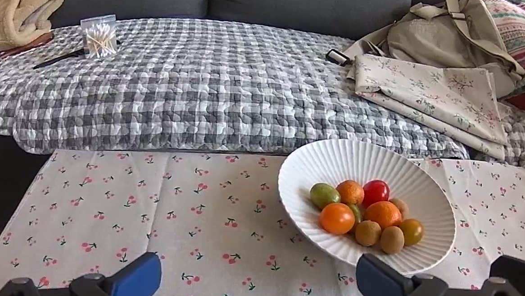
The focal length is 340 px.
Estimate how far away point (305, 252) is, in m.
0.34
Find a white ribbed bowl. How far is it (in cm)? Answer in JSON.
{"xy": [329, 160], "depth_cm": 42.4}
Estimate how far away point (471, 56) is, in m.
0.64
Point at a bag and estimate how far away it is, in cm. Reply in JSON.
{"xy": [459, 34], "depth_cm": 66.0}
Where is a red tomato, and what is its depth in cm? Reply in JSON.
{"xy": [376, 191], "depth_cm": 37.7}
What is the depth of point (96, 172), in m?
0.41
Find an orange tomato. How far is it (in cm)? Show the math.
Location: (336, 217)
Opposite edges: (337, 203), (337, 234)
Apparent size = 234 - 203 = 31 px
Physical size ≈ 3.2 cm
Distance = focal length · physical size / apparent size = 340 · 3.2 / 31 = 35.1 cm
